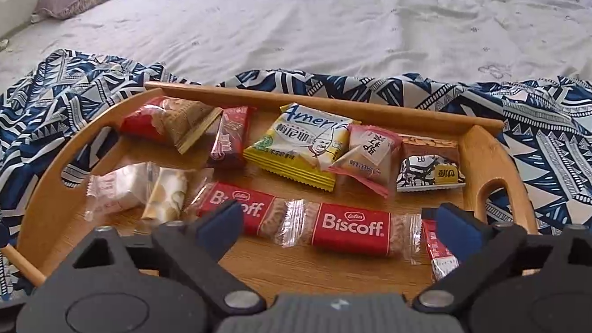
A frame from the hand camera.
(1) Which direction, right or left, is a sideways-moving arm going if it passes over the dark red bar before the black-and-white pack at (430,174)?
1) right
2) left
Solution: 1) right
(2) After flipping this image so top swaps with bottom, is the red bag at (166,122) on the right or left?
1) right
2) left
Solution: 2) left
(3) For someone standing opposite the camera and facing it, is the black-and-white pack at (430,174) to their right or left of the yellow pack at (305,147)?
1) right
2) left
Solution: 2) left
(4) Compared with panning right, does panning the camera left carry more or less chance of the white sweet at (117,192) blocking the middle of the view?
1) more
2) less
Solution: 1) more
